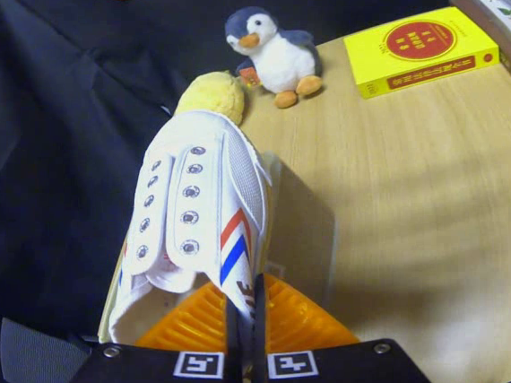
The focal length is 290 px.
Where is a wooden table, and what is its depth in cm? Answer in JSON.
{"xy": [469, 196], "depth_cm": 27.3}
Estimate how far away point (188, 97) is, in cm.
58.9
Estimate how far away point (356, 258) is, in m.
0.32
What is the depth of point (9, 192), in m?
0.73
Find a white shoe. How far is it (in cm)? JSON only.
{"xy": [195, 205], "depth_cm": 14.3}
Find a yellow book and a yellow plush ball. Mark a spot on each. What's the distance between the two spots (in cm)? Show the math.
Yellow book: at (420, 51), depth ≈ 40.2 cm
Yellow plush ball: at (211, 93), depth ≈ 57.7 cm
Difference in the image plane ≈ 36.5 cm
Depth difference = 57.7 - 40.2 = 17.5 cm
Distance = sqrt(difference in the image plane^2 + depth difference^2) = sqrt(36.5^2 + 17.5^2) = 40.5 cm
